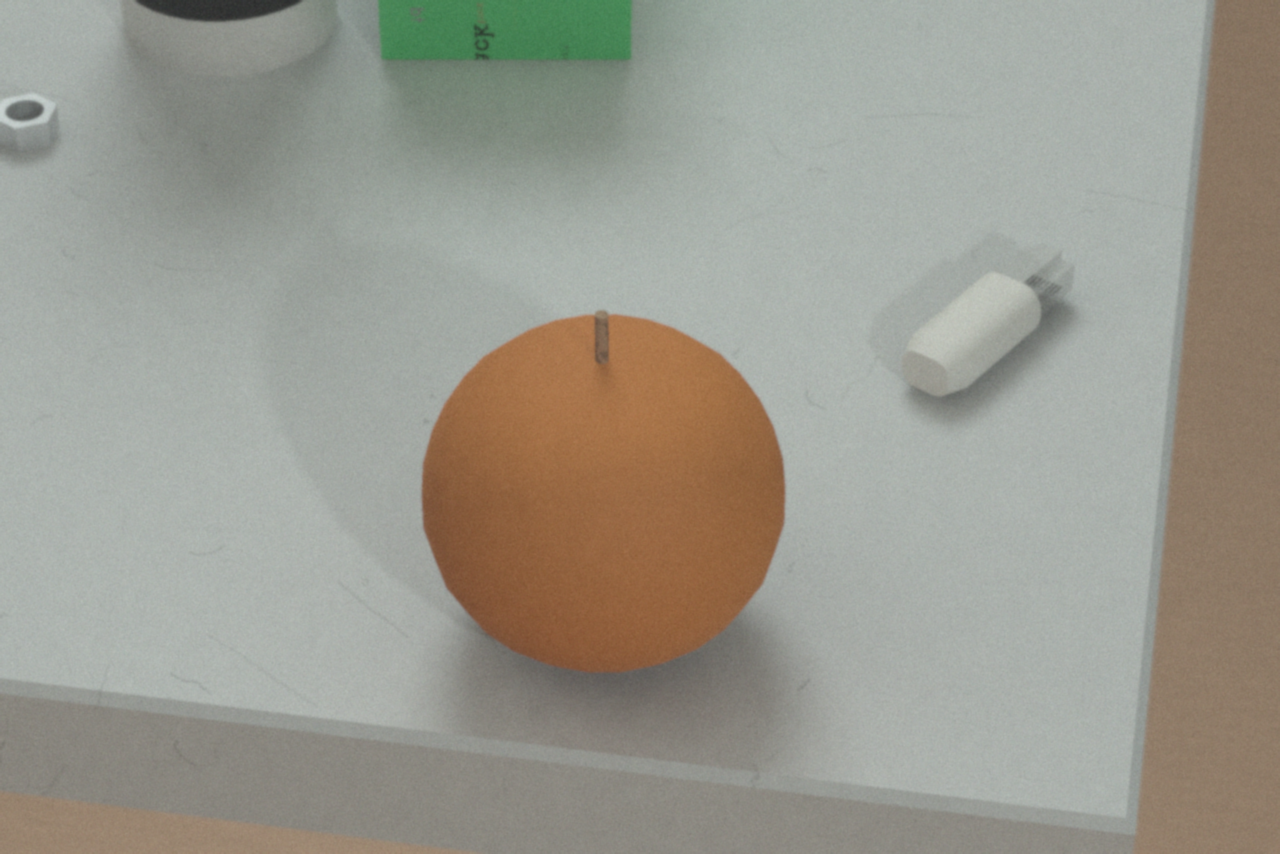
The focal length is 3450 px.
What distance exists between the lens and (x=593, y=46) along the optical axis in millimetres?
807

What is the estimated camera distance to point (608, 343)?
61.6 cm

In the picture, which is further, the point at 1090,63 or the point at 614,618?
the point at 1090,63

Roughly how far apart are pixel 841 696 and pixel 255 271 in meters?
0.180

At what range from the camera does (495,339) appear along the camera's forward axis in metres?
0.726

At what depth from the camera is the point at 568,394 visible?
61.2 centimetres

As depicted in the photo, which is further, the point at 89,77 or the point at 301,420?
the point at 89,77

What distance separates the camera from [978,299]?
0.717 m

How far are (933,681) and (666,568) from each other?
65 millimetres

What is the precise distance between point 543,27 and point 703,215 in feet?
0.240

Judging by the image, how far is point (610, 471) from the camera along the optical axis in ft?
1.985

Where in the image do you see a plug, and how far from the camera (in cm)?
[986,321], 71.1 cm

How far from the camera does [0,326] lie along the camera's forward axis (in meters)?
0.730

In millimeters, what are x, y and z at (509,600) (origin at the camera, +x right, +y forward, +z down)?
(-23, 616, 31)

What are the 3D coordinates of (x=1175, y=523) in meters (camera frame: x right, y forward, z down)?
(0.292, 1.884, 0.053)

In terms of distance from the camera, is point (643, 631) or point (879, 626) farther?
point (879, 626)

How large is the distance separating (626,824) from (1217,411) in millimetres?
1368

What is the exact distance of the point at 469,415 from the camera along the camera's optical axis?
620 mm
